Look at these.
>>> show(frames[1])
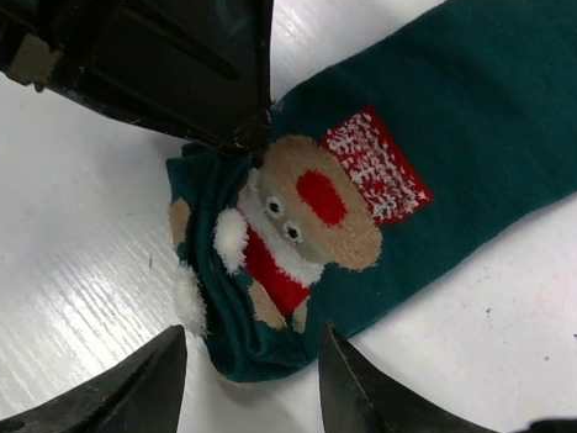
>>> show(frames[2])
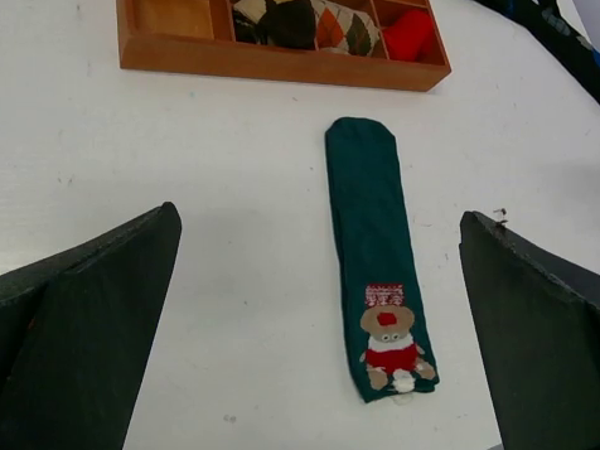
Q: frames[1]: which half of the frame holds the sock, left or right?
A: Right
